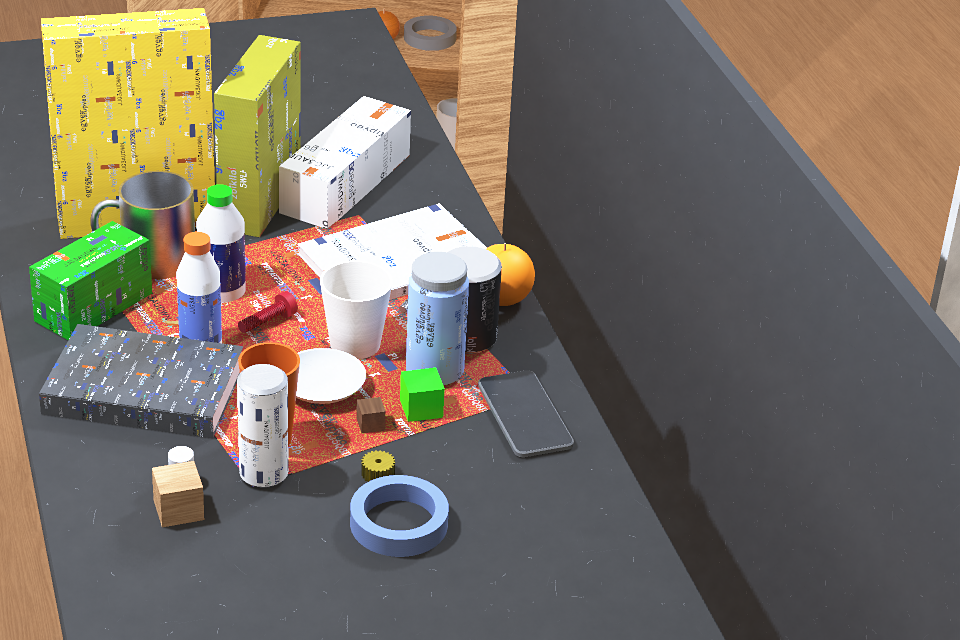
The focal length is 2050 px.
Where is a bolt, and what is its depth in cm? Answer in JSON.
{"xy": [279, 307], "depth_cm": 245.8}
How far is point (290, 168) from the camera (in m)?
2.62
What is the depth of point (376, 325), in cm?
239.0
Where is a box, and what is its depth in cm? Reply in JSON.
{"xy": [344, 162], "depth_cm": 263.7}
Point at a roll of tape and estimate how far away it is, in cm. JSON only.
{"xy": [396, 538], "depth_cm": 212.6}
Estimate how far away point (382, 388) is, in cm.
237.1
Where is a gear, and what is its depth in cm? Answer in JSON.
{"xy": [377, 465], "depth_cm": 223.0}
